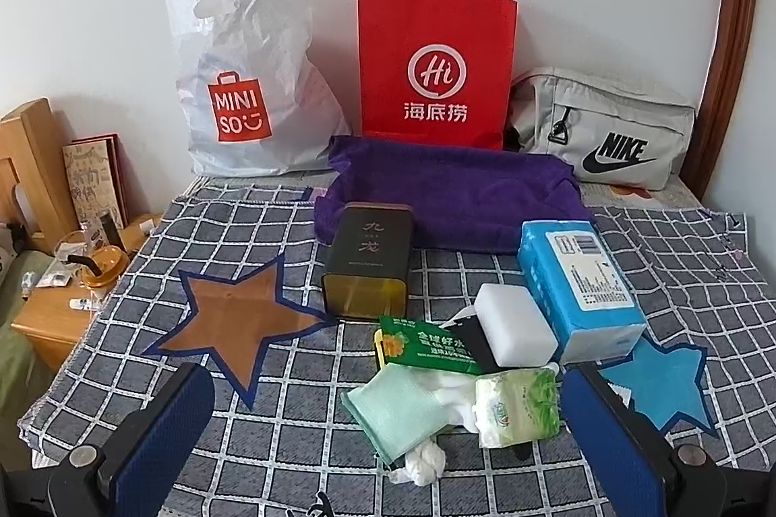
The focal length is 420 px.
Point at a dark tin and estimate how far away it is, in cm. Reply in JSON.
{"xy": [369, 259], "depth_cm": 38.3}
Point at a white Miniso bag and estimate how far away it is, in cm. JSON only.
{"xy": [247, 77], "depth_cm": 48.3}
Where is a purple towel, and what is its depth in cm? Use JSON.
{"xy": [450, 199], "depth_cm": 57.1}
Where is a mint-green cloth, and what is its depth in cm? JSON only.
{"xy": [399, 408], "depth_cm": 29.5}
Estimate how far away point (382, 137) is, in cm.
63.9
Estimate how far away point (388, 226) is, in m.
0.424
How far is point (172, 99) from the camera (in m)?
0.699
